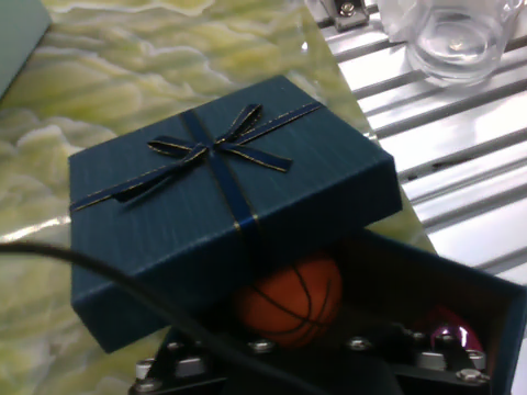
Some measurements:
- the orange basketball width across: 5.1 cm.
- the box seen at (166, 235) range from camera: 22.5 cm.
- the orange basketball z-depth: 24.1 cm.
